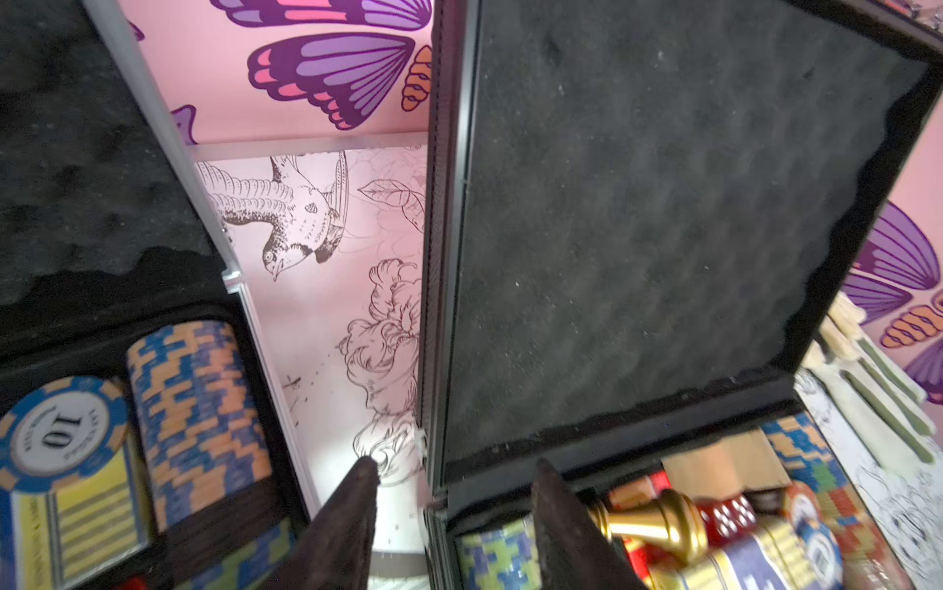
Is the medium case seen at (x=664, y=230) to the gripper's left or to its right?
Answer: Should be right.
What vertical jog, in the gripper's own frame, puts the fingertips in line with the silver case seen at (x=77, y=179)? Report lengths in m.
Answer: The up/down offset of the silver case seen at (x=77, y=179) from the tool axis, in the gripper frame, is 0.070 m up.
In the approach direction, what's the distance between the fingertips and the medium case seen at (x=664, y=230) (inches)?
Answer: Estimated 3.2 in.
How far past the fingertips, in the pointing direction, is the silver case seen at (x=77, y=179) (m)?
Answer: Estimated 0.047 m.
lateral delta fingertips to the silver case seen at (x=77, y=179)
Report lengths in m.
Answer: From here, 0.121 m to the left.
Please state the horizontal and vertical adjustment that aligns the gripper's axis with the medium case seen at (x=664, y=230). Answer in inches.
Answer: Shift 3.7 in to the right and 1.7 in up.
